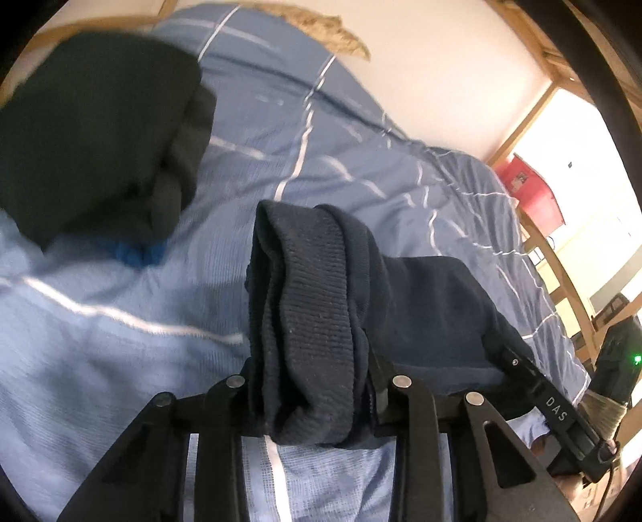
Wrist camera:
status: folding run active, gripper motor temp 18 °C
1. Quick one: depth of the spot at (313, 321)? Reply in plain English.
8.2 centimeters from the camera.
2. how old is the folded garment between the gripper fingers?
Can't tell its age from a photo.
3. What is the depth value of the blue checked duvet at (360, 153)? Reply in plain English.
Its depth is about 42.2 centimeters.
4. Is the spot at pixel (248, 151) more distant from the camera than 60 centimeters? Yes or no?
No
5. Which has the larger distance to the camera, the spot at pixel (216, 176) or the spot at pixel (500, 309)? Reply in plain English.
The spot at pixel (500, 309).
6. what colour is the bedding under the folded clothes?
Blue with white lines
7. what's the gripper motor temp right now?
18 °C
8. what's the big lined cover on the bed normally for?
It's for keeping someone warm while they sleep.
